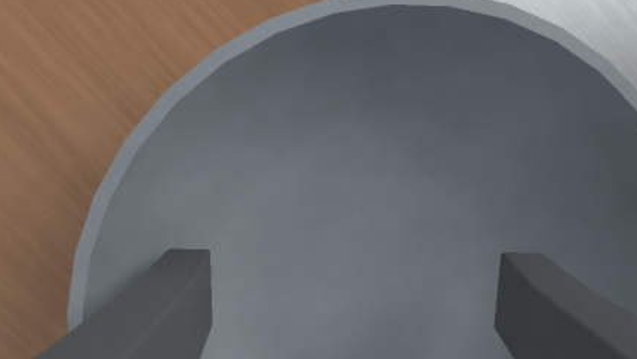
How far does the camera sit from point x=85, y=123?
6.0 inches or so.
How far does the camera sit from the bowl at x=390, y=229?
6.3 inches or so.
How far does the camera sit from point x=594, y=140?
5.6 inches or so.
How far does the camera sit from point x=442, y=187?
6.3 inches or so.
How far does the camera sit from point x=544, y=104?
5.6 inches or so.
